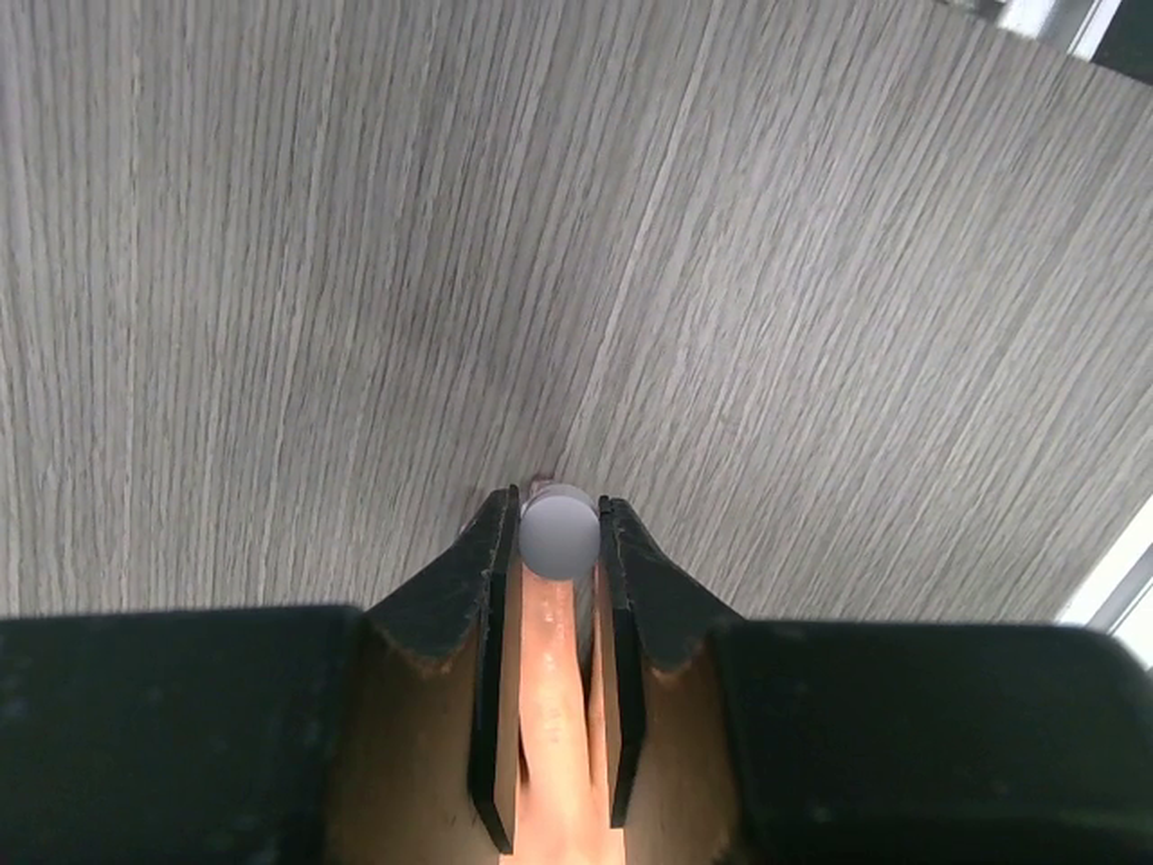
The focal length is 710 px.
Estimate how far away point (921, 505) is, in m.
0.19
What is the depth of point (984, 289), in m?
0.16
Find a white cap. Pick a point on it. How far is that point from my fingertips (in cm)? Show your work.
Where the fingertips would meet: pixel (565, 517), depth ≈ 14.9 cm
White cap: pixel (559, 518), depth ≈ 13.2 cm
Forward = object depth - fingertip depth = 13.2 - 14.9 = -1.7 cm
Right of the fingertips ≈ -0.1 cm
Down from the fingertips ≈ -0.2 cm
Total distance = √(forward² + right² + down²) = √((-1.7)² + (-0.1)² + (-0.2)²) = 1.7 cm
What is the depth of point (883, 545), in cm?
19.3
